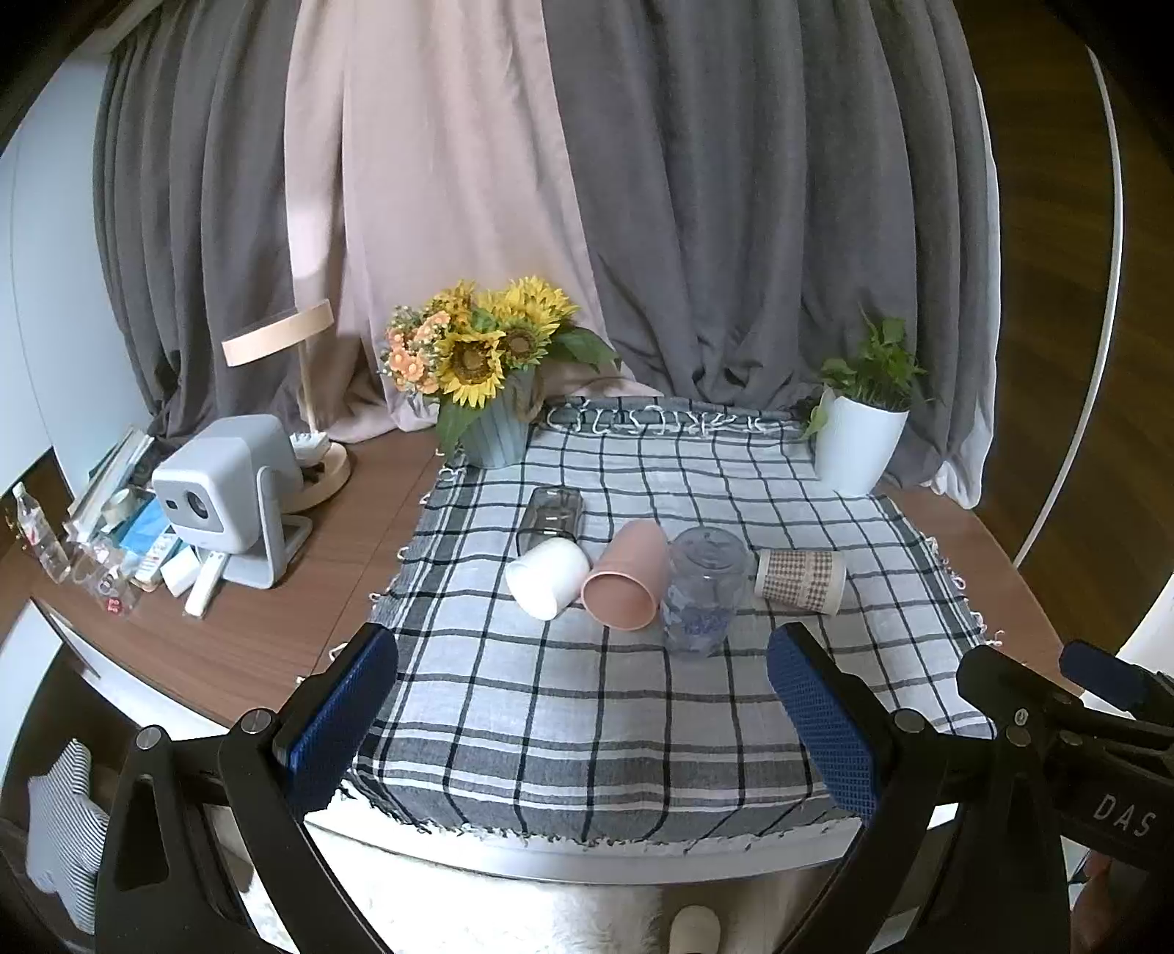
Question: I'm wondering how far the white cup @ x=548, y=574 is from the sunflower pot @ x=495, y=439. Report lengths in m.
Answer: About 0.286m.

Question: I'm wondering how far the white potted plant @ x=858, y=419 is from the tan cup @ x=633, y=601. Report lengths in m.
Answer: About 0.395m.

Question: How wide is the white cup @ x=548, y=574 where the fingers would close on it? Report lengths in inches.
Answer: About 3.3in.

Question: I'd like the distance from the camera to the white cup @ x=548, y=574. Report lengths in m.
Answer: About 0.408m.

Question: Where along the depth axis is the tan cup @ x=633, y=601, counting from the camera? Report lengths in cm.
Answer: About 43.0cm.

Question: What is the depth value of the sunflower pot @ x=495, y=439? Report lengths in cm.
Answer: About 63.1cm.

